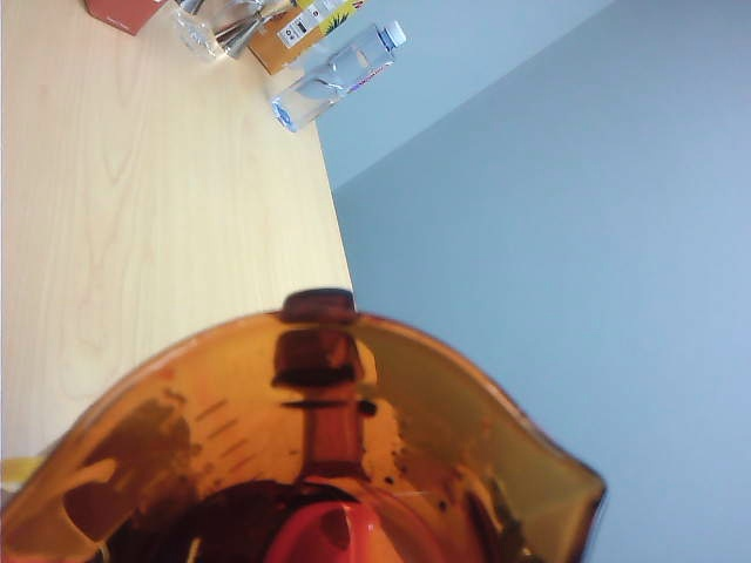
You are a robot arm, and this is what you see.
width of the bottle located at (369, 53) in scene: 56 millimetres
the bottle located at (369, 53) distance to camera: 790 millimetres
